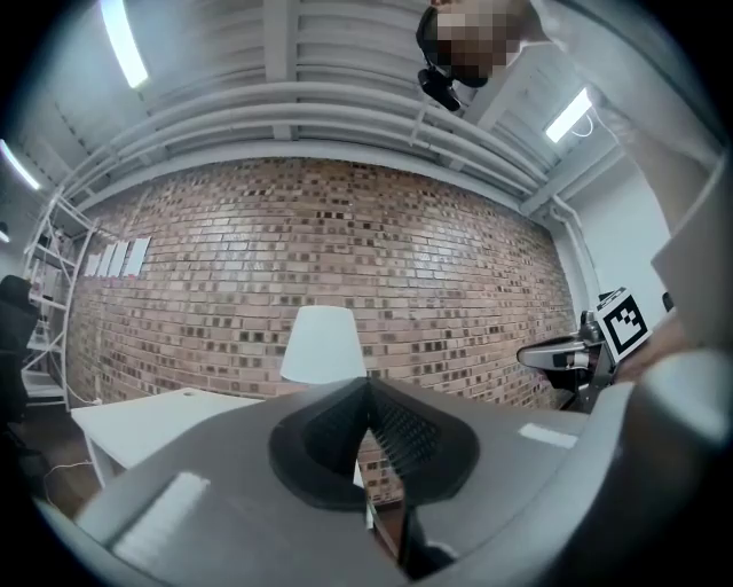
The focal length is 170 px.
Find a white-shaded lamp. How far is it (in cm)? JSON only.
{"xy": [324, 349], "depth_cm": 35.3}
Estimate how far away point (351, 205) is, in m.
1.056
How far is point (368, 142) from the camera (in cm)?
148.5
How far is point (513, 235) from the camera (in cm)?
142.0
